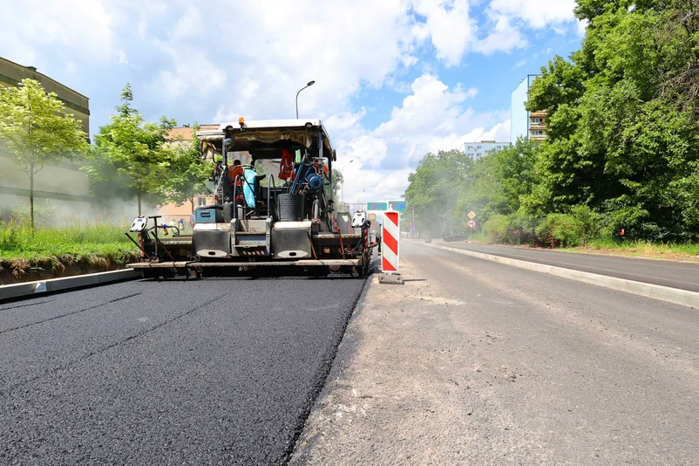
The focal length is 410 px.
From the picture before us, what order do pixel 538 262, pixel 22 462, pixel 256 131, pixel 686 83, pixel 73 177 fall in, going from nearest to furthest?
1. pixel 22 462
2. pixel 256 131
3. pixel 538 262
4. pixel 686 83
5. pixel 73 177

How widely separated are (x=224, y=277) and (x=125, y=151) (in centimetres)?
1261

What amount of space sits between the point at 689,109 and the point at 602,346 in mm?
17460

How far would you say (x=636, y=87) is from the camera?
18.9 meters

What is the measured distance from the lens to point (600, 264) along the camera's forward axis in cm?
1303

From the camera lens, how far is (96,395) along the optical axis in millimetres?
2622

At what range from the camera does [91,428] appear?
218 cm

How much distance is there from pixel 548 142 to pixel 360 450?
27.7 meters

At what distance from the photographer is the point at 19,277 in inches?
269

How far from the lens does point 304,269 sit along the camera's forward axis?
8896 mm

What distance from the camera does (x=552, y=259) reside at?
15.7 m

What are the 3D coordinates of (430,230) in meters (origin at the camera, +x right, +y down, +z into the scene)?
(15.65, -0.38, 76.95)

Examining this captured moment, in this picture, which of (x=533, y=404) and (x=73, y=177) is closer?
(x=533, y=404)

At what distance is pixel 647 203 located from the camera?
21294 millimetres

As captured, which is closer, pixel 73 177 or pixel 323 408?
pixel 323 408

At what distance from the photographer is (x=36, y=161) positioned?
517 inches

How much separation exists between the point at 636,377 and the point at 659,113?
19.3 meters

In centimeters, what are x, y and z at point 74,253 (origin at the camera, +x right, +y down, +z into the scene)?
(-543, 41, 820)

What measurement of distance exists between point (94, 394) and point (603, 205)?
26343 millimetres

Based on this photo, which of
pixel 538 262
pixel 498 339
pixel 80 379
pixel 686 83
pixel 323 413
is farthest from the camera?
pixel 686 83

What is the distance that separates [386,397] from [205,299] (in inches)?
165

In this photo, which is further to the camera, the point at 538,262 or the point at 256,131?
the point at 538,262

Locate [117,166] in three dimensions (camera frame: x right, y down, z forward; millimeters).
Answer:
(-12928, -3712, 23099)
